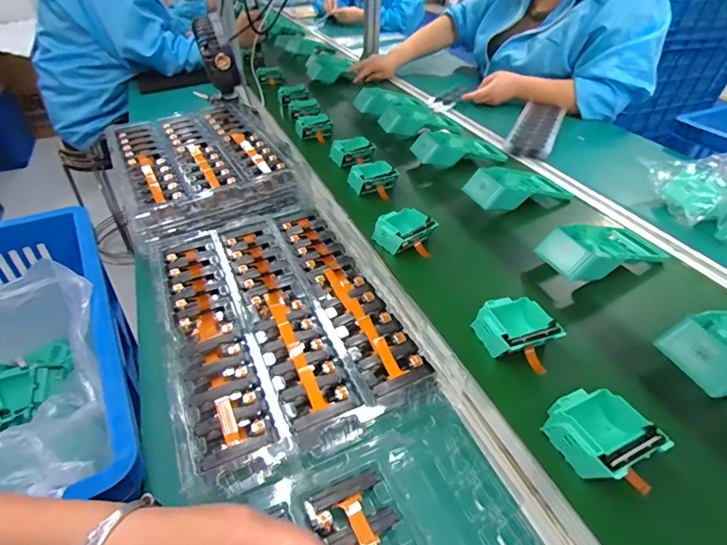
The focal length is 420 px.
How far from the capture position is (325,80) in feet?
4.240

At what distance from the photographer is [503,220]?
0.748 meters

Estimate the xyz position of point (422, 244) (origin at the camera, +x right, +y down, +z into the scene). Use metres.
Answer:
(0.089, -0.042, 0.650)

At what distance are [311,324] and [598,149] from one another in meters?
0.864

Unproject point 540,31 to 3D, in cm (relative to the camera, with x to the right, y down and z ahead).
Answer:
(47.5, -64.9, 115.4)

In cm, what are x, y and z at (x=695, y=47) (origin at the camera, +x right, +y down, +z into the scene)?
(137.0, -93.1, 179.4)

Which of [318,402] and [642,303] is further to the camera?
[642,303]

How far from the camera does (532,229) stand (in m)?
0.730

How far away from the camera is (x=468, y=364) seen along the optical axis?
50.5 centimetres

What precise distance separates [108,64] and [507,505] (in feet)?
5.023

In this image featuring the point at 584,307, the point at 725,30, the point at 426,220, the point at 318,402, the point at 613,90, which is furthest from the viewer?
the point at 725,30

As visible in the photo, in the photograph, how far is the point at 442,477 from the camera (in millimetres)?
384

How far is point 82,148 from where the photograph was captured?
1397mm

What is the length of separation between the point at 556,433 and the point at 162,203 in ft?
1.874

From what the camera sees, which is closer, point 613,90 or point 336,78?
point 613,90

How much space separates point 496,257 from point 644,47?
79.2 cm

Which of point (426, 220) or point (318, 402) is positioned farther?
point (426, 220)

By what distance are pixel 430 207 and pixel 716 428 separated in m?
0.493

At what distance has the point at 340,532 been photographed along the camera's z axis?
1.096 ft

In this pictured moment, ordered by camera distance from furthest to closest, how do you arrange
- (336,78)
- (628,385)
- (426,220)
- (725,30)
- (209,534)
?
(725,30), (336,78), (426,220), (628,385), (209,534)

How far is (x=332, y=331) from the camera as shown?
46.9 centimetres

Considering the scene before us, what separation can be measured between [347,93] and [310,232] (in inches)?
33.69

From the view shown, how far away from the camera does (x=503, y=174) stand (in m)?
0.794
